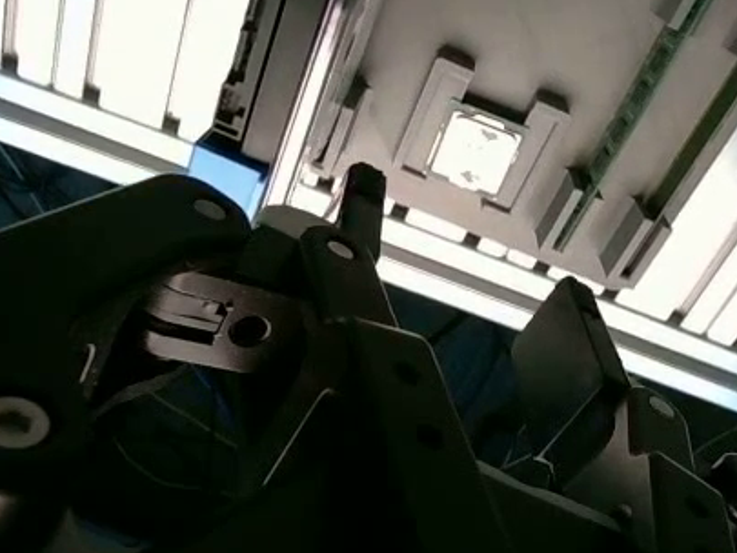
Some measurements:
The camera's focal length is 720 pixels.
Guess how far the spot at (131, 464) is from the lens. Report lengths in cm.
162.5 centimetres.
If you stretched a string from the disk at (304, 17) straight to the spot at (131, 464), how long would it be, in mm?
1611 millimetres.
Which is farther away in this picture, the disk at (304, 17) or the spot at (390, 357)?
The disk at (304, 17).
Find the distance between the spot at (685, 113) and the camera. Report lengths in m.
0.316 metres.
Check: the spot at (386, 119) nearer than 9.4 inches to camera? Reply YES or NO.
NO.
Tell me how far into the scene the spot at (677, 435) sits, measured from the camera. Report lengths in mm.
111 millimetres.
